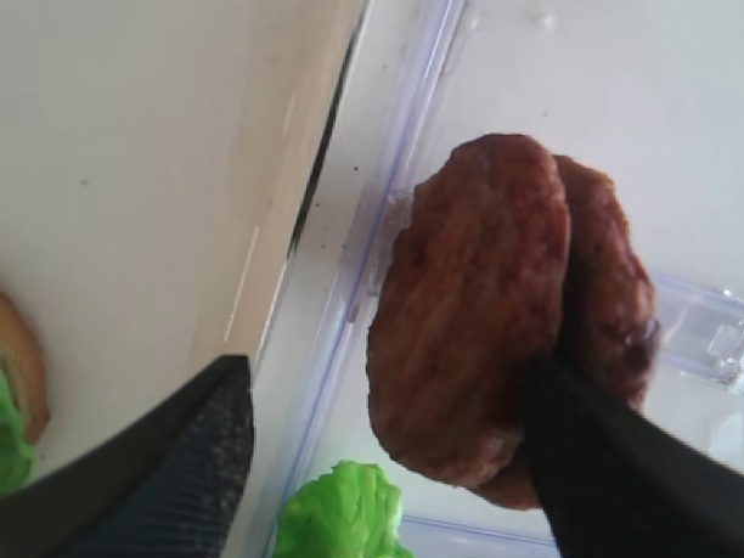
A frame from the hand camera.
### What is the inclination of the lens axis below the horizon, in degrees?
Approx. 68°.

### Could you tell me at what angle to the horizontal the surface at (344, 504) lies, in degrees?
Approx. 40°.

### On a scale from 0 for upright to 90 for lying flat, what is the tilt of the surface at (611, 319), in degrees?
Approx. 45°.

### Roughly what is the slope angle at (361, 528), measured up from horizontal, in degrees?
Approx. 81°.

